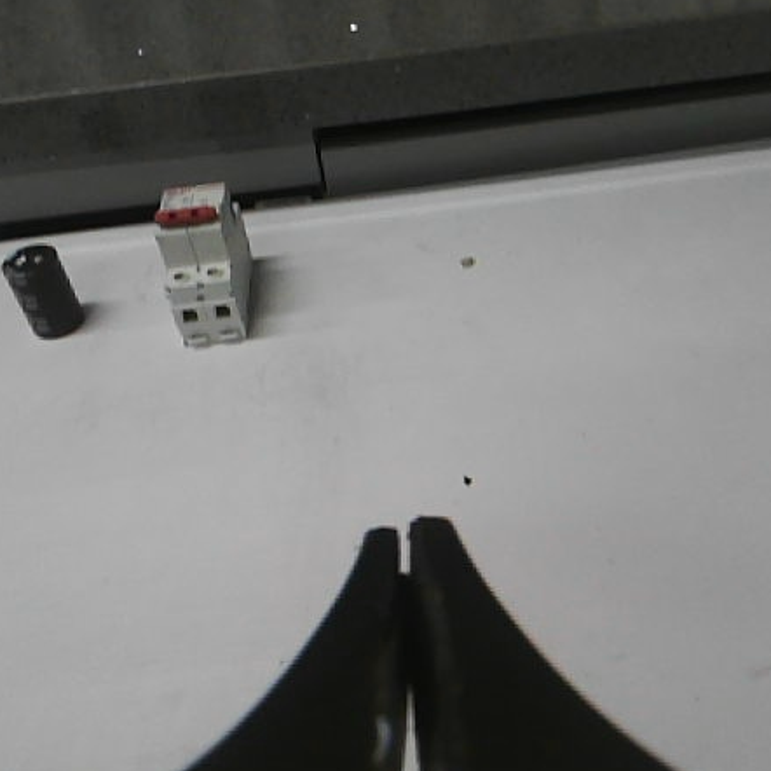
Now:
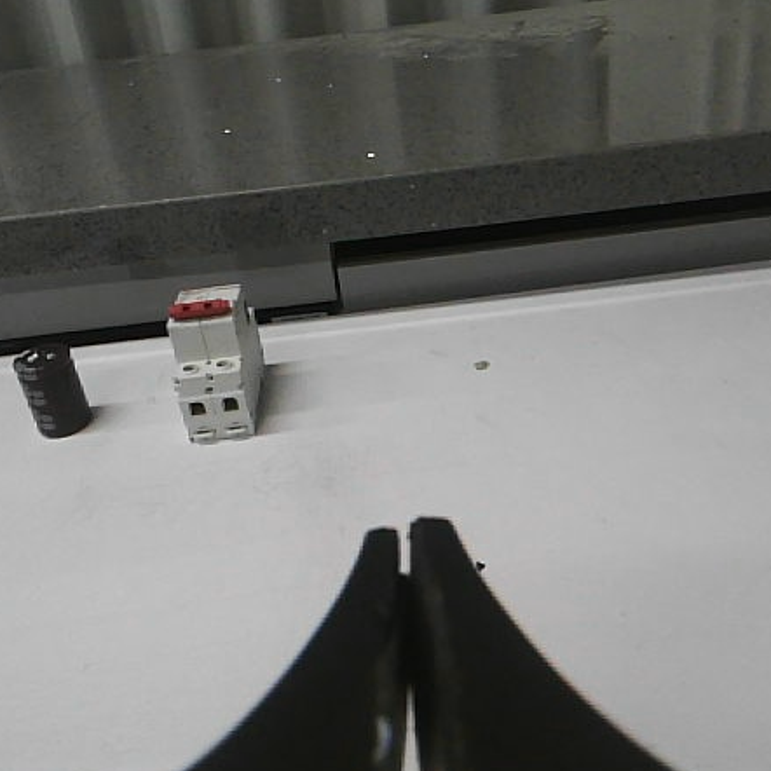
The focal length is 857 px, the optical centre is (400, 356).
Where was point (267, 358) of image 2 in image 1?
[255, 252]
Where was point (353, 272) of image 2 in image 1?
[337, 156]
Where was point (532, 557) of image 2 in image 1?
[514, 471]
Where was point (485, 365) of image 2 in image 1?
[472, 262]
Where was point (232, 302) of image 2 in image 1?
[218, 207]
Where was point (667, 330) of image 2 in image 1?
[652, 222]
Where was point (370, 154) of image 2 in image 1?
[353, 25]
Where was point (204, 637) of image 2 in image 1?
[214, 550]
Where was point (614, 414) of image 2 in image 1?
[596, 318]
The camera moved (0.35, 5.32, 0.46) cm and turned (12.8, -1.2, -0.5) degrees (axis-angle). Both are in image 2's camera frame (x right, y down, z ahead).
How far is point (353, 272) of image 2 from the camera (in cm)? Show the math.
Match in image 1: (337, 156)
Lens distortion: small
With the camera's turn undone = (337, 156) rotated by (-12.8, 1.2, 0.5) degrees = (357, 351)
Disparity in y = 351 - 272 = 79 px
Pixels from centre = 351 - 356 = -5 px
Depth = (focal length * move down - pixels from centre * move ahead) / disparity = (857 * 5.32 - (-5) * 0.46) / 79 = (4559.24 - (-2.3)) / 79 = 4561.54 / 79 = 57.7 cm
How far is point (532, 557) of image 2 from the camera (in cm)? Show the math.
Match in image 1: (514, 471)
Lens distortion: small
With the camera's turn undone = (514, 471) rotated by (-12.8, 1.2, 0.5) degrees = (538, 677)
Disparity in y = 677 - 557 = 120 px
Pixels from centre = 677 - 356 = 321 px
Depth = (focal length * move down - pixels from centre * move ahead) / disparity = (857 * 5.32 - 321 * 0.46) / 120 = (4559.24 - 147.66) / 120 = 4411.58 / 120 = 36.8 cm
